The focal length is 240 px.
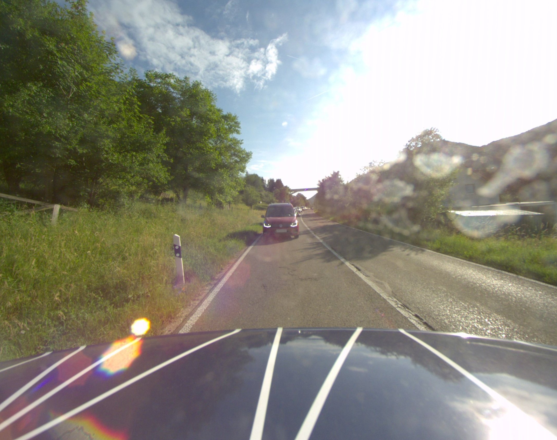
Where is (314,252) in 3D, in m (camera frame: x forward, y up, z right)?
(8.53, -1.17, 1.32)

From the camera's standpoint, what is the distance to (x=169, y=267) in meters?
5.55

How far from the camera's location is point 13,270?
3.81 meters

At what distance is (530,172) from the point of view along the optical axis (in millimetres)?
30257

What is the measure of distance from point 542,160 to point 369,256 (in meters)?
38.5

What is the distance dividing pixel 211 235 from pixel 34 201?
6.23 metres

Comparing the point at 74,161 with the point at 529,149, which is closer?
the point at 74,161

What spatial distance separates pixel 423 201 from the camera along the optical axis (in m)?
12.8

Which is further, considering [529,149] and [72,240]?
[529,149]

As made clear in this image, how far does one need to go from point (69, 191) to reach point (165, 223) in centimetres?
384

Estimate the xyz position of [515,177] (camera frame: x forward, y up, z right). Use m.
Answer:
(33.53, 6.15, 34.27)

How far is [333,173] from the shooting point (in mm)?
48387

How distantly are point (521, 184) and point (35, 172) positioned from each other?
160 ft

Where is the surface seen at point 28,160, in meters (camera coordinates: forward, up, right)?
(8.01, 2.01, -8.45)

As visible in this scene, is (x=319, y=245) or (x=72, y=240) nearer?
(x=72, y=240)

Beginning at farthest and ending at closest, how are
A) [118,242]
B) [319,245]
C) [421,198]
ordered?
[421,198], [319,245], [118,242]

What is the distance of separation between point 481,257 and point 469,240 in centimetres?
333

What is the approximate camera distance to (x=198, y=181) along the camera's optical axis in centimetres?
1812

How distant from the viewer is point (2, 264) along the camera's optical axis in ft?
12.2

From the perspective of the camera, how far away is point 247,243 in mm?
10582

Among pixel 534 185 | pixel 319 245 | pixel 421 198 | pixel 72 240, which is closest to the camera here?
pixel 72 240

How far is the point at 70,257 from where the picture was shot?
5310mm

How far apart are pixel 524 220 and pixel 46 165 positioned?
1854 cm
